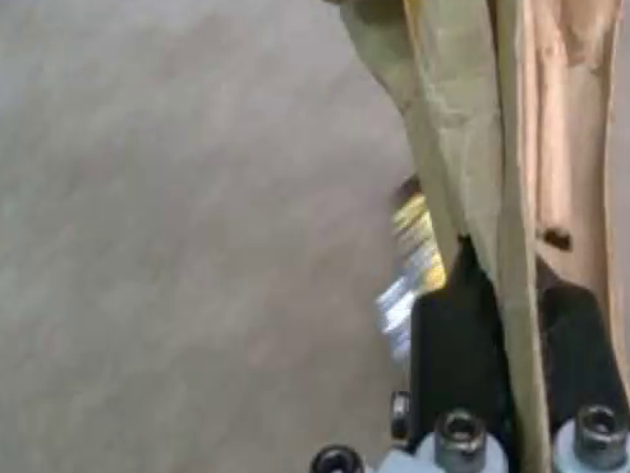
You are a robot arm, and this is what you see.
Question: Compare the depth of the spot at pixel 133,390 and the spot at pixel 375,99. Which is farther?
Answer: the spot at pixel 375,99

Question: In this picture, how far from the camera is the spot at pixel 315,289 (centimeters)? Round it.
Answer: 30 cm

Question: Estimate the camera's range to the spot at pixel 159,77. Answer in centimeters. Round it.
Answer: 34 cm

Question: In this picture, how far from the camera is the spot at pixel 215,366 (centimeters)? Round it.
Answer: 28 cm

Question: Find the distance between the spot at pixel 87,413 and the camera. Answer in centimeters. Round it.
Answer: 27 cm

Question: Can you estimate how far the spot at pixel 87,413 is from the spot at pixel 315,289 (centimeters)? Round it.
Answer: 10 cm

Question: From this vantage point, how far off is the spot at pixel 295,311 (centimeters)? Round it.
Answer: 30 cm

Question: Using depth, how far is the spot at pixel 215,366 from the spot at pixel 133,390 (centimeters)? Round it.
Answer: 3 cm

